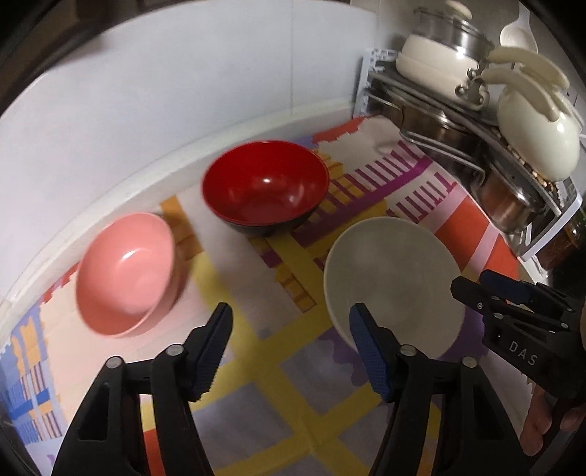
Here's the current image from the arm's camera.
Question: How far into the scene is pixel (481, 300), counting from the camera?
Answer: Pixel (481, 300) sits about 11.2cm away.

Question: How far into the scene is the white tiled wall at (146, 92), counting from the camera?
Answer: The white tiled wall at (146, 92) sits about 15.8cm away.

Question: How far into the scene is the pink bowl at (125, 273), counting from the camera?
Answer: The pink bowl at (125, 273) sits about 19.8cm away.

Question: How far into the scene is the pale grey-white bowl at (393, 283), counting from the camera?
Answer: The pale grey-white bowl at (393, 283) sits about 20.0cm away.

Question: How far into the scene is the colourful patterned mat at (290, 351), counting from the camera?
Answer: The colourful patterned mat at (290, 351) sits about 18.1cm away.

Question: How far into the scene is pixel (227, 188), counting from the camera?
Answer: Pixel (227, 188) sits about 22.9cm away.

